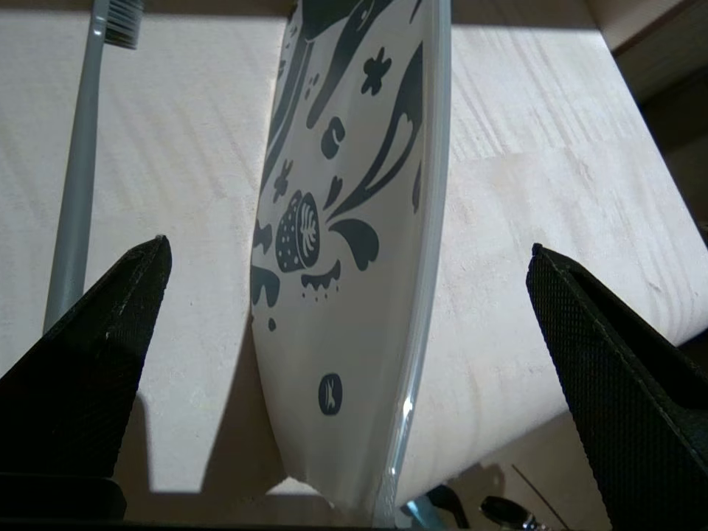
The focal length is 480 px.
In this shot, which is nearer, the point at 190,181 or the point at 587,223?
the point at 190,181

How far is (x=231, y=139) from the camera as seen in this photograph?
0.178 m

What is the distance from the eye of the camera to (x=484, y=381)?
0.202 m

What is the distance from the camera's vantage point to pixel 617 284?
0.264 meters

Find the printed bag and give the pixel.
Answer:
(348,244)

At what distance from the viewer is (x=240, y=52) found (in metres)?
0.192

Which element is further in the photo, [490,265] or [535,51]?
[535,51]

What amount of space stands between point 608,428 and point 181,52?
180 millimetres

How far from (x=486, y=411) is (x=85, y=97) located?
19.1 cm

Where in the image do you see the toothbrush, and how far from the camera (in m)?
[76, 169], 0.147 m

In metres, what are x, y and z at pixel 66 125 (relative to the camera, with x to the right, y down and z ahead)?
(-0.094, -0.046, 0.150)

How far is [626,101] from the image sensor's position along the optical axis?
0.326 metres

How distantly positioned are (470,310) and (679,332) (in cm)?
15.9

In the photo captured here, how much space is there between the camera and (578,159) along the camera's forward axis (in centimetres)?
28.1

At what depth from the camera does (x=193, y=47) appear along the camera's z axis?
0.182 meters

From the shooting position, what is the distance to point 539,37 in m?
0.302

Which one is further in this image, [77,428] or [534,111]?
[534,111]

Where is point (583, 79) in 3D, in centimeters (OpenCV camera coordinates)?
(14.1, -11.5, 31.0)

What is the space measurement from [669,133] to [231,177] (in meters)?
1.867
